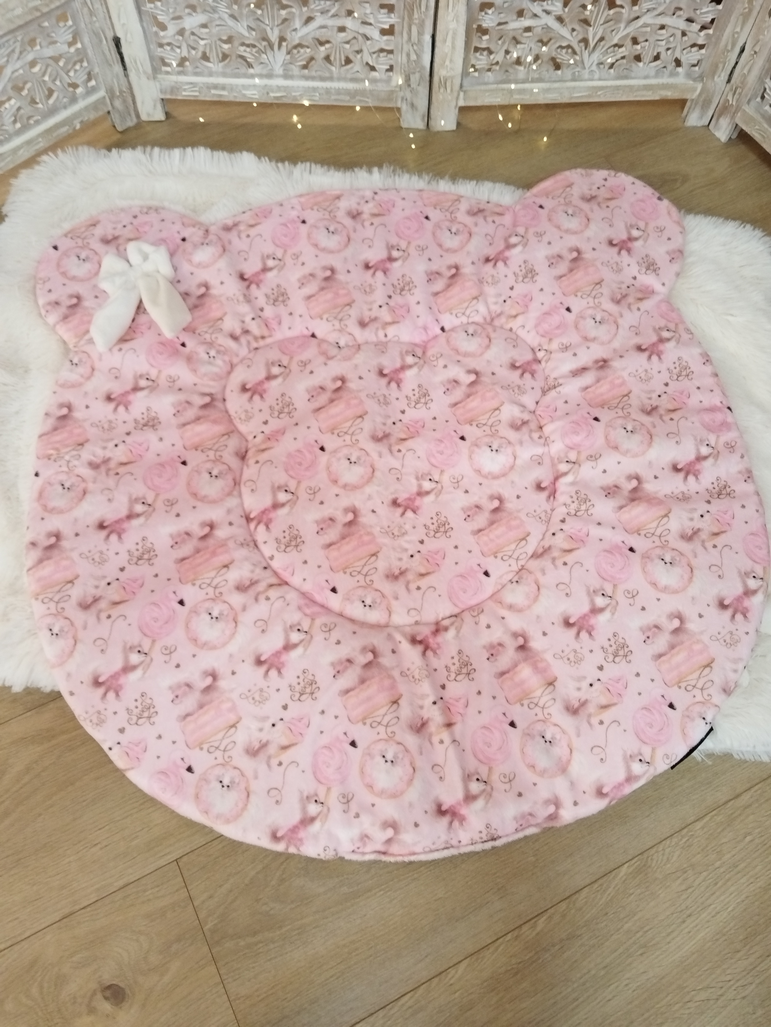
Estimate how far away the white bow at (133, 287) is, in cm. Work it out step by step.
Edges: (109, 253), (108, 349)
Physical size: about 11.5 cm
Apparent size = sqrt((109 - 108)^2 + (349 - 253)^2) = 96 px
Focal length: about 770 px
Depth = focal length * physical size / apparent size = 770 * 11.5 / 96 = 92.2 cm
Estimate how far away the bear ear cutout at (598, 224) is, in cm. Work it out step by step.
Edges: (515, 229), (682, 229)
Physical size: about 21.6 cm
Apparent size = 682 - 515 = 167 px
Depth = focal length * physical size / apparent size = 770 * 21.6 / 167 = 99.6 cm
